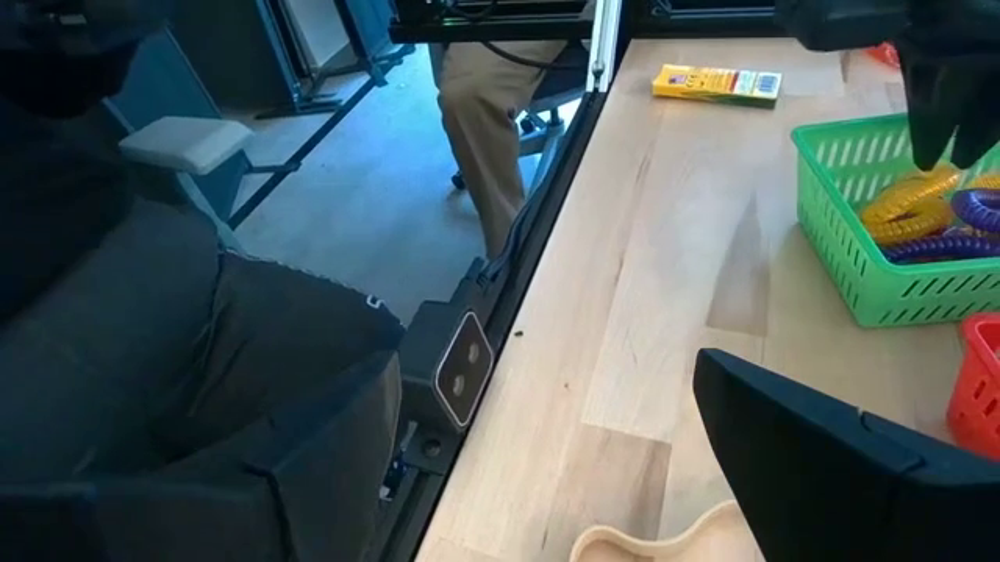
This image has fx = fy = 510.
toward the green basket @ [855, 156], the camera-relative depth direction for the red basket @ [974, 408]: farther
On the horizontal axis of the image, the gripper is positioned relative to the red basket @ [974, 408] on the left.
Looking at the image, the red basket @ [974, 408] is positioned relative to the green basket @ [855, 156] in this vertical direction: down.
